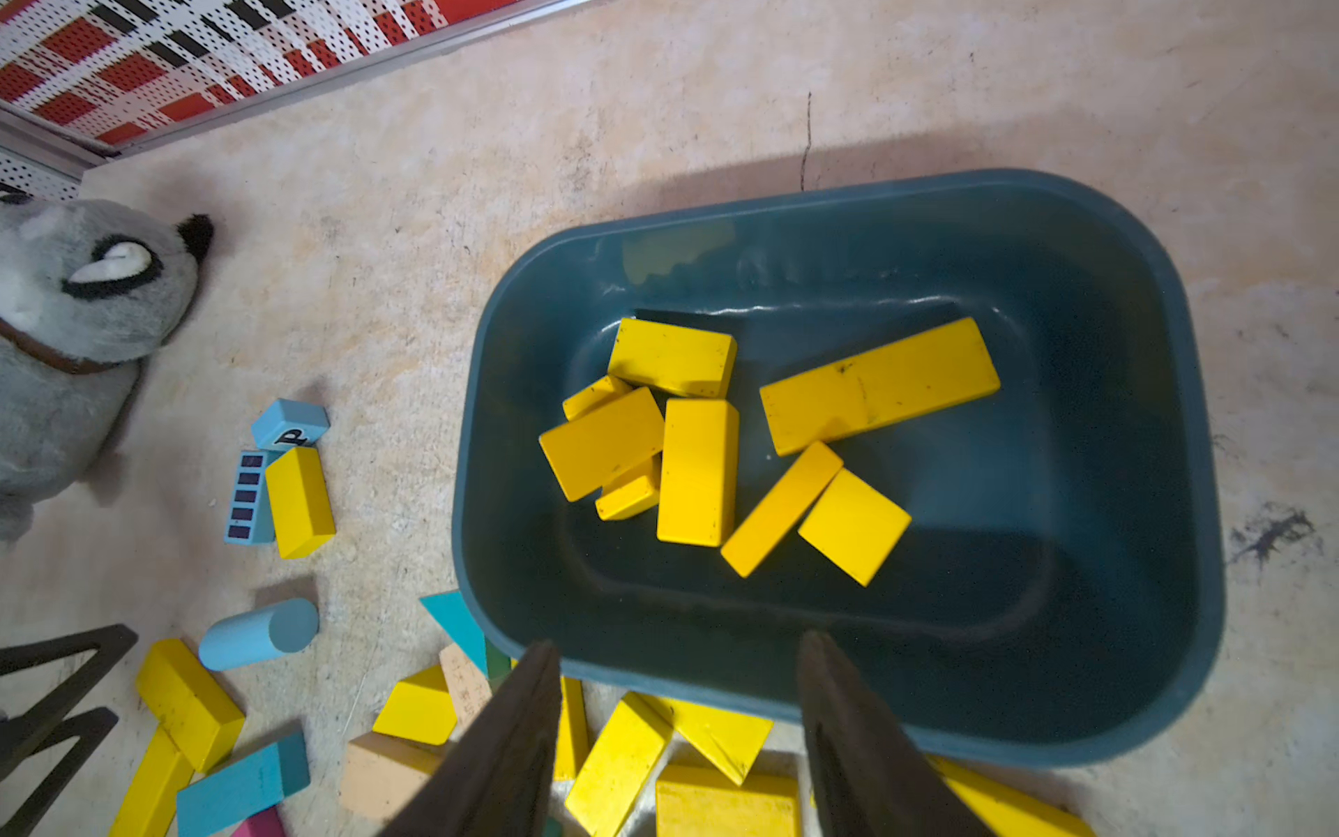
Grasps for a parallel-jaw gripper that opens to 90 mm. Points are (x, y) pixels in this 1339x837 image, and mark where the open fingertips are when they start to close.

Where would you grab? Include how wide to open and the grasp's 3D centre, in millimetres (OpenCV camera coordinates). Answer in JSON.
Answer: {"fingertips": [[782, 588], [831, 431]], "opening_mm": 66, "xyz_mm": [58, 39, 202]}

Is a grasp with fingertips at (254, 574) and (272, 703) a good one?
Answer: Yes

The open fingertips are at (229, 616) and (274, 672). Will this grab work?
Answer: No

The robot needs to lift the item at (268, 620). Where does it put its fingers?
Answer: [[274, 589], [276, 676]]

